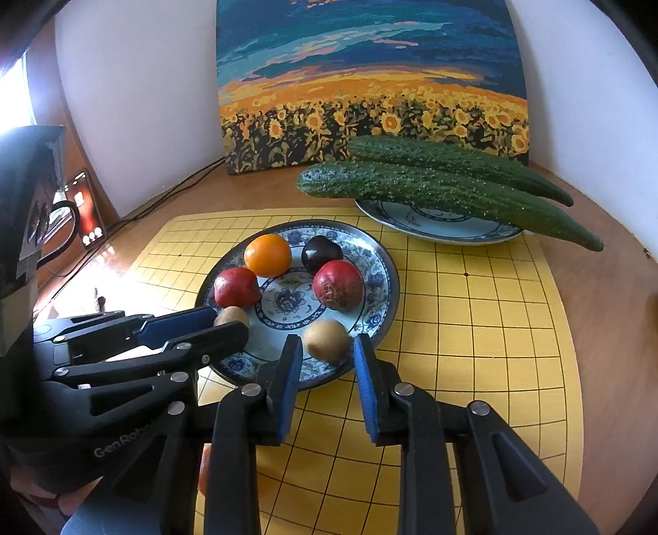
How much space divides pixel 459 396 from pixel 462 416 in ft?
0.203

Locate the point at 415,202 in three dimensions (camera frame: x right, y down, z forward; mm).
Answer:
(66, -57, 184)

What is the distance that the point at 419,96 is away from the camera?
271 mm

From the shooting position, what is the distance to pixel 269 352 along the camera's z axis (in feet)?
0.499

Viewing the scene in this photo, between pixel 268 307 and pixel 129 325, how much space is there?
99 millimetres

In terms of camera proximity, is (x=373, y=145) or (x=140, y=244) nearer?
(x=373, y=145)

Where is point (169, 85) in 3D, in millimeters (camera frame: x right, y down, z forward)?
(-311, -368, 310)

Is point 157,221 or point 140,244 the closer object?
point 140,244

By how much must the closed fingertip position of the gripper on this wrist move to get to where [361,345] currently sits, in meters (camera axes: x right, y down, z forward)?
(0.012, -0.006, -0.023)

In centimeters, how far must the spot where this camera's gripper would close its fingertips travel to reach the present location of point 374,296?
5.2

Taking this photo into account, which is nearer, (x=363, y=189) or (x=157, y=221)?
(x=363, y=189)

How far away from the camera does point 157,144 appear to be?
1.230ft

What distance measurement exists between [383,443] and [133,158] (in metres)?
0.597

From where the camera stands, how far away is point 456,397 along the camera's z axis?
118mm

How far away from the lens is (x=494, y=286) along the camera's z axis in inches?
6.38

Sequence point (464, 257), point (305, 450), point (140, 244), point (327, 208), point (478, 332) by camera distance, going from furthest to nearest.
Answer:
point (140, 244)
point (327, 208)
point (464, 257)
point (478, 332)
point (305, 450)

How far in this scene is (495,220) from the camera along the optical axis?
16.0 centimetres

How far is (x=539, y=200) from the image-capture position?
0.140 metres

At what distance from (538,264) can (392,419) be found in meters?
0.199

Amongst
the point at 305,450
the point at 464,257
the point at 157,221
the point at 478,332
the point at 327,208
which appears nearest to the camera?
the point at 305,450

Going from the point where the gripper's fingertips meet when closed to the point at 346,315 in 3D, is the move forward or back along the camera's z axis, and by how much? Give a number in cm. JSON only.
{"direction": "forward", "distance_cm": 3.4}

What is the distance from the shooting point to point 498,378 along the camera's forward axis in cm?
11.8

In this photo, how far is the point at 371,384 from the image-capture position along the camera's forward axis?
3.17 inches

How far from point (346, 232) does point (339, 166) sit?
0.058m

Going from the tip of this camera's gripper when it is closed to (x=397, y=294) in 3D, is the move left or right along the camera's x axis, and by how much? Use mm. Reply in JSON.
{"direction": "right", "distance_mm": 41}

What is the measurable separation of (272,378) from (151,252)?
11.31 inches

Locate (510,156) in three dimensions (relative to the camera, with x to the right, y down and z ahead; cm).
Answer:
(26.6, -17.6, 27.3)
